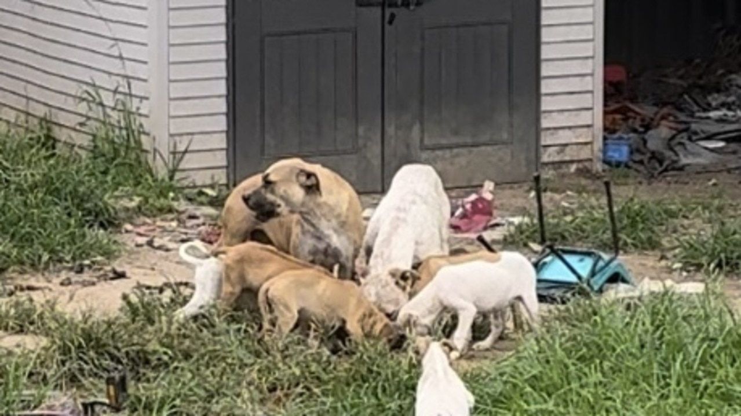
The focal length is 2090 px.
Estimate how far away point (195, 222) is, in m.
10.273
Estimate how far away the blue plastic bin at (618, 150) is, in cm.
1221.1
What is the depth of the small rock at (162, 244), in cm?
976.6
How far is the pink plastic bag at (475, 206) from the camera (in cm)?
1018.8
